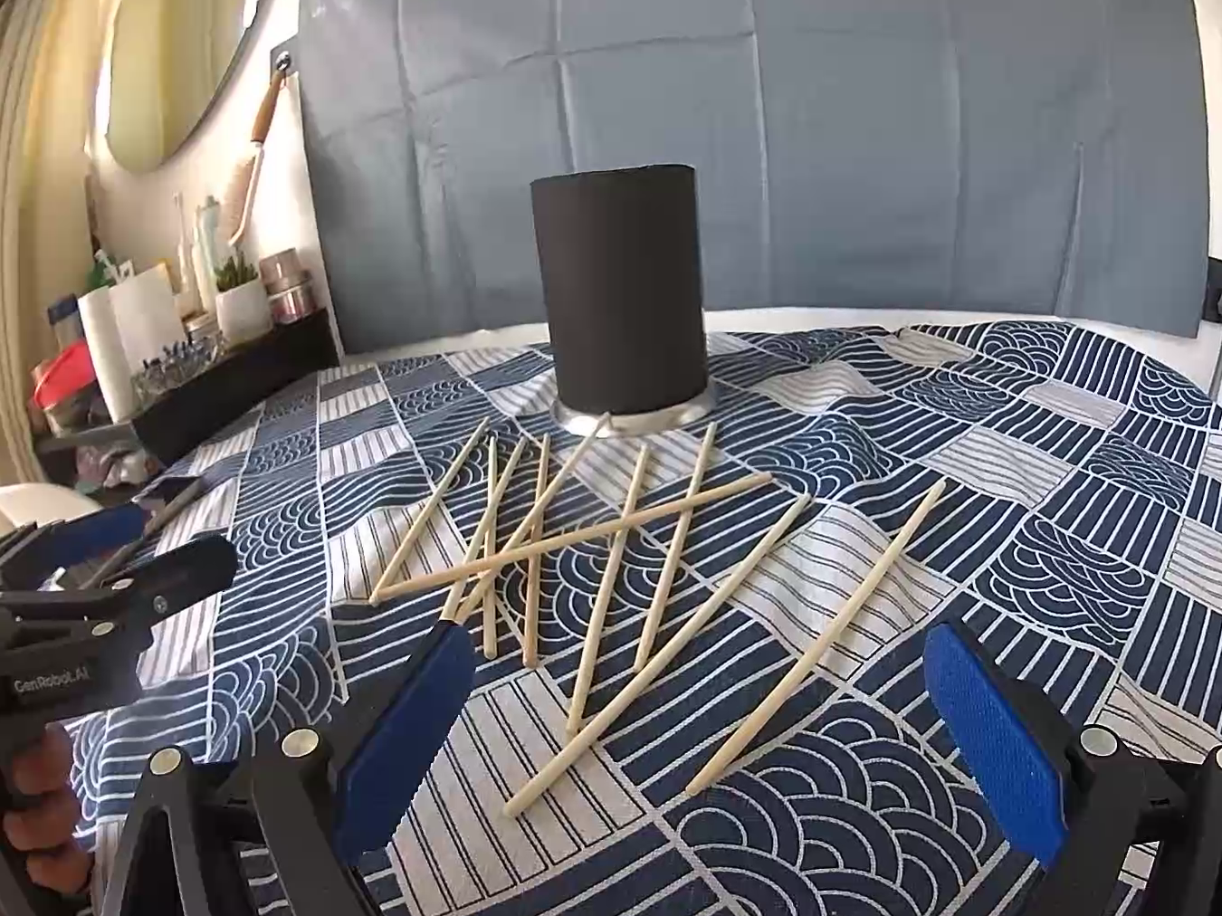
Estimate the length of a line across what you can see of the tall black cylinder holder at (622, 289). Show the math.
Actual size ≈ 10.0 cm
Edges: (546, 309), (701, 296)
Apparent size = √((701 − 546)² + (309 − 296)²) = 156 px
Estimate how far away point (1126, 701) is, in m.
0.14
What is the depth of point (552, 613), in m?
0.21
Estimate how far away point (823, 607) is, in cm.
20.1
